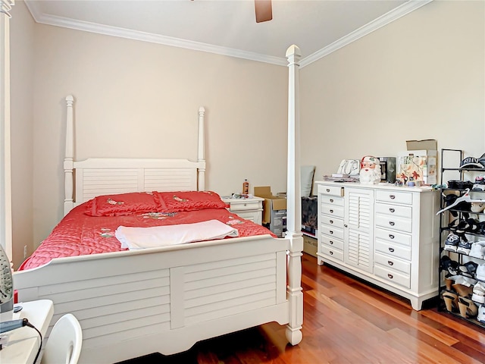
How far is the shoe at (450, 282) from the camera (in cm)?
233.0
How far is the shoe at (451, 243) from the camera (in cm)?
226.4
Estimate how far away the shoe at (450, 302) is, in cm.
226.4
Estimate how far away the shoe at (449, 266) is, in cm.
232.0
